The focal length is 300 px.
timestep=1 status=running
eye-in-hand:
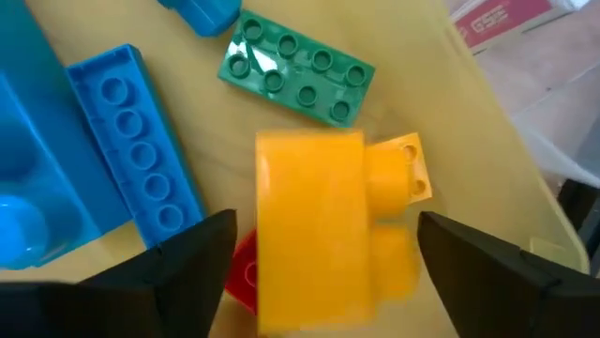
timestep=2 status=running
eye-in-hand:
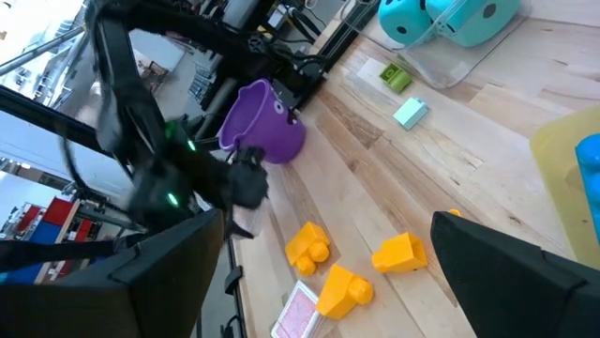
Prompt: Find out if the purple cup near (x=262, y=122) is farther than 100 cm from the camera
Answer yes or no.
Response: no

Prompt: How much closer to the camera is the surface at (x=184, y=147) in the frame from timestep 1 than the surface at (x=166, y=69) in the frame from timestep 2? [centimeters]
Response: 442.7 cm

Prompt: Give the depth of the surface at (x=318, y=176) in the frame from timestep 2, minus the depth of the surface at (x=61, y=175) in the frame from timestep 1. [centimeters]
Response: 45.2 cm

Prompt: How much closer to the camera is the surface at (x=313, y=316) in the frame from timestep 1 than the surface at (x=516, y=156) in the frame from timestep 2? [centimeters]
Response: 22.4 cm

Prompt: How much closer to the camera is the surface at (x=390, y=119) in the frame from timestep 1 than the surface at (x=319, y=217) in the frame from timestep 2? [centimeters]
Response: 35.9 cm

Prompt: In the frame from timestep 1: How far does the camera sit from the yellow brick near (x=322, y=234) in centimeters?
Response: 10.0 cm

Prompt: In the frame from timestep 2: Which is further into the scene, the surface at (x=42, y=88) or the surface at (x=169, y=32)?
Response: the surface at (x=42, y=88)

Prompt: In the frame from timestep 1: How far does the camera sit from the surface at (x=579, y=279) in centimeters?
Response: 6.1 cm

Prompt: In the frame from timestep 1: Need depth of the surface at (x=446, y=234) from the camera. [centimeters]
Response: 8.8 cm

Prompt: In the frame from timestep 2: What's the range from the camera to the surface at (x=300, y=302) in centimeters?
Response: 44.0 cm

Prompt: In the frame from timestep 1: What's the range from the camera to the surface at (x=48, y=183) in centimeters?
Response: 11.1 cm

